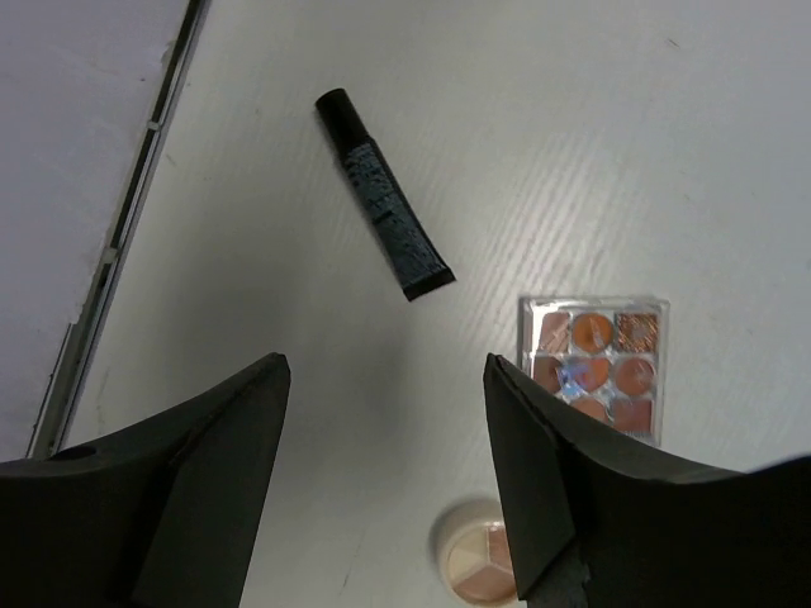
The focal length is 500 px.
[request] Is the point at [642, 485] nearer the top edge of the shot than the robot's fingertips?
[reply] no
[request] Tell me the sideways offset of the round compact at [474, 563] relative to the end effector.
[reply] right by 1.5 inches
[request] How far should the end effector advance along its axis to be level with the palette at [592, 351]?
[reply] 2.1 inches
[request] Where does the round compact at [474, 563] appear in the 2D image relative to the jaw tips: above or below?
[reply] below
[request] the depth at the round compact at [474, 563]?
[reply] 9.2 inches
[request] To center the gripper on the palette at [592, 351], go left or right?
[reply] right
